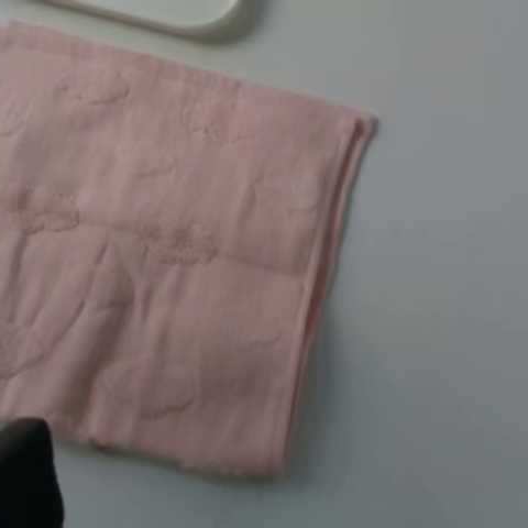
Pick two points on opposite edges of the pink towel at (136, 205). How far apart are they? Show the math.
Real size: about 23.3 cm
Edges: (75, 439), (174, 64)
Size in pixels = sqrt((174 - 75)^2 + (439 - 64)^2) = 388 px
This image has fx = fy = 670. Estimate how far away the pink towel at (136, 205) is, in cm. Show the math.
Depth = focal length * real size / size in pixels = 670 * 23.3 / 388 = 40.2 cm
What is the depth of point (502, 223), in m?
0.407
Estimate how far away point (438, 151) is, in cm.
41.9
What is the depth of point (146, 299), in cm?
37.9
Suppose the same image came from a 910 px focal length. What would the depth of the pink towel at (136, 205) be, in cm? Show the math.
Depth = focal length * real size / size in pixels = 910 * 23.3 / 388 = 54.6 cm
